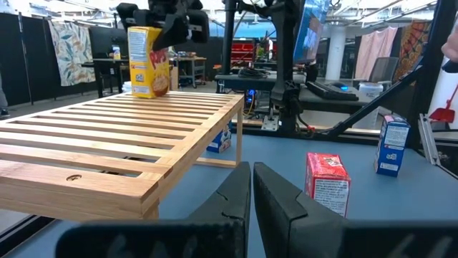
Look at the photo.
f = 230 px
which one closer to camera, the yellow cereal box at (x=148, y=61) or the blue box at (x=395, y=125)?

The yellow cereal box is closer.

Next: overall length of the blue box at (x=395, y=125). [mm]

About 133 mm, I think.

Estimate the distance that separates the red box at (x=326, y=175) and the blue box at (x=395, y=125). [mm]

Around 334 mm.

